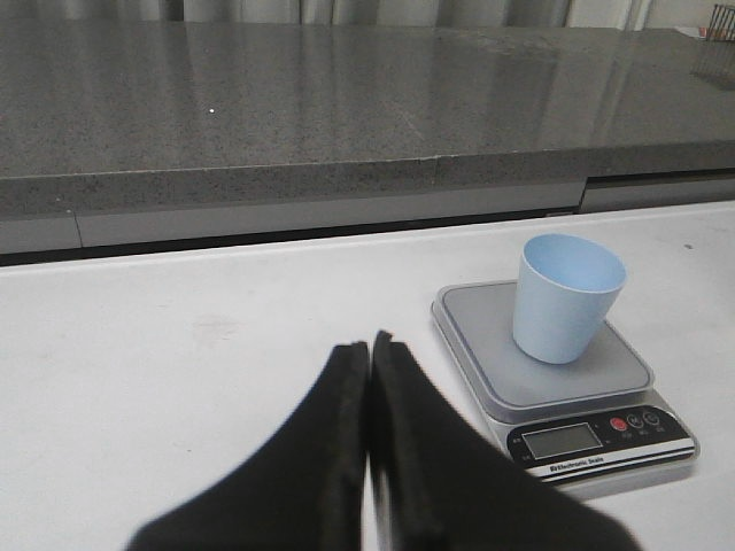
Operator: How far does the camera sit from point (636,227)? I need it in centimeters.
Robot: ~71.5 centimeters
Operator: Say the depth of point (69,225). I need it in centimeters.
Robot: ~55.7 centimeters
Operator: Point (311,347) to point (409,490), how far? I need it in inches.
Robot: ~17.1 inches
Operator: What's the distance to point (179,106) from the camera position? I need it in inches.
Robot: ~26.9 inches
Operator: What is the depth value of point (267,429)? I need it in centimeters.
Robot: ~41.8 centimeters
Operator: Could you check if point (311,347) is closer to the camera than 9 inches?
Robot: no
